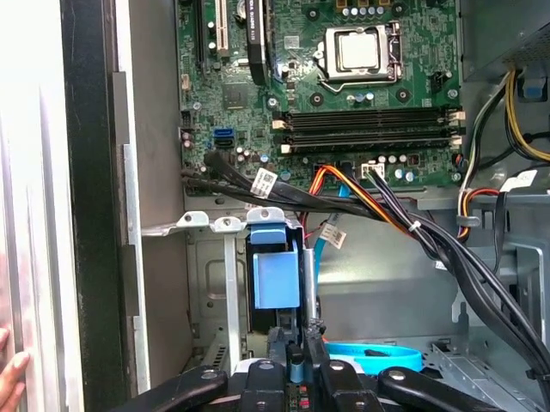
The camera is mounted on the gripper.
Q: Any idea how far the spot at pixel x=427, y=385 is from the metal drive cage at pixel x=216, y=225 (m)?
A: 0.103 meters.
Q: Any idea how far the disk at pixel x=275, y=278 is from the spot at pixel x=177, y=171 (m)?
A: 0.162 meters.
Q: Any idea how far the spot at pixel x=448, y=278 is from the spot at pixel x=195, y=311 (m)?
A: 0.236 meters.
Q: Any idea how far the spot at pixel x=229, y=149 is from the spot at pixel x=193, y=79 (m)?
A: 0.069 meters.
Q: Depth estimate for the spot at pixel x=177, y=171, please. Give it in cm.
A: 28.4 centimeters.
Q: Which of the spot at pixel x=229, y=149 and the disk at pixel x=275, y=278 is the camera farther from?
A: The spot at pixel x=229, y=149.
